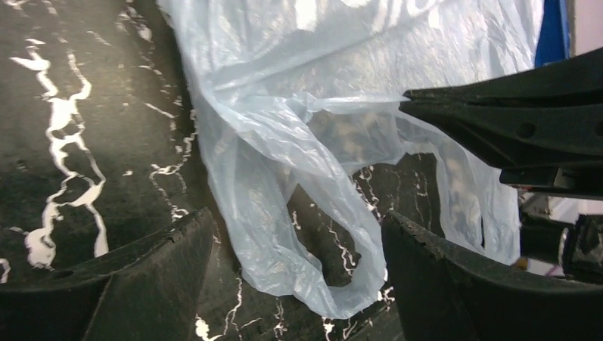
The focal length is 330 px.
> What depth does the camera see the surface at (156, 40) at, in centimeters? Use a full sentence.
The depth of the surface at (156, 40) is 19.4 cm.
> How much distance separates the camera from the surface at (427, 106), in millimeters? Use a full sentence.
The depth of the surface at (427, 106) is 203 mm.
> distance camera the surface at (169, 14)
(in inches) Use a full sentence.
Looking through the camera, the surface at (169, 14) is about 7.7 in away.
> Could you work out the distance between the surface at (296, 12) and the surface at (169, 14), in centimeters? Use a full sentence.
distance from the surface at (296, 12) to the surface at (169, 14) is roughly 9.0 cm
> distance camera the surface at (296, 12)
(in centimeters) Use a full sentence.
From the viewpoint of this photo, the surface at (296, 12) is 24.1 cm away.
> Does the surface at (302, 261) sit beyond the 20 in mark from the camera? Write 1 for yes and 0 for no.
0
